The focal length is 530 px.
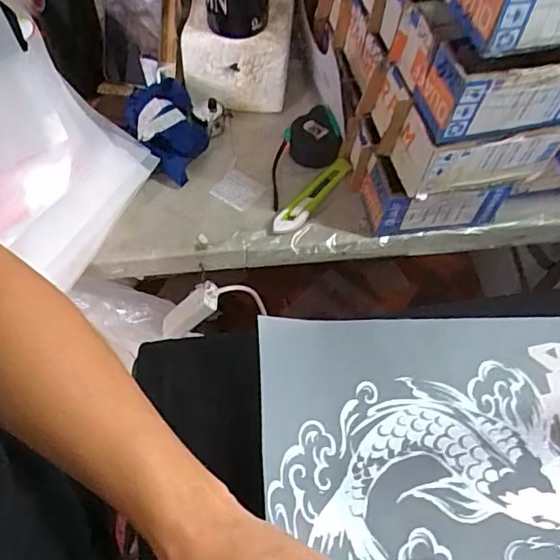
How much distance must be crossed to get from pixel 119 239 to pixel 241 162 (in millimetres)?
213

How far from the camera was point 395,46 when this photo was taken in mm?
595

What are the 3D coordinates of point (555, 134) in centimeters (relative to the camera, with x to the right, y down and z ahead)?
(28.2, -14.7, 58.3)

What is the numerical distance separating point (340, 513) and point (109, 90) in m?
0.66

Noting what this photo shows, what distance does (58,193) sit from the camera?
2.268ft

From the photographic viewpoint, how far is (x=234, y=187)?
733mm

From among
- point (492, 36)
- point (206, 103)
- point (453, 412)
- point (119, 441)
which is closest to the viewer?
point (119, 441)

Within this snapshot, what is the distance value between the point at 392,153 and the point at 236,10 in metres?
0.31

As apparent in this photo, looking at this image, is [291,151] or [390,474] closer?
[390,474]

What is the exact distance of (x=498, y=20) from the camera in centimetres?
46.3

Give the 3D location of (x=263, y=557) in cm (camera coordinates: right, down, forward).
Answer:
(-0.9, 15.1, 27.7)

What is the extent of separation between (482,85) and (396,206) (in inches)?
6.76

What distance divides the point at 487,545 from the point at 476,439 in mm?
78

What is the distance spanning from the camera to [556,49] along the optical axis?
499mm

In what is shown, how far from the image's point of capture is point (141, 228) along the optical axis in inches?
27.06

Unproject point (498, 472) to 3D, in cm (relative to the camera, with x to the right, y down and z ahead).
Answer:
(16.7, 14.8, 40.6)

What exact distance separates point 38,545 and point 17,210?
481 mm

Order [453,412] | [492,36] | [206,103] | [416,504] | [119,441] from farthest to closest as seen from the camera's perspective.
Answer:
[206,103]
[492,36]
[453,412]
[416,504]
[119,441]

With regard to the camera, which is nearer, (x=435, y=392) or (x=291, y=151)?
(x=435, y=392)

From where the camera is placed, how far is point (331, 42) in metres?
0.74

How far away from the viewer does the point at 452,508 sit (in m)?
0.39

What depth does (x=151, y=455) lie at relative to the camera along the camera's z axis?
11.93 inches

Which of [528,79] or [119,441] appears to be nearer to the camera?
[119,441]
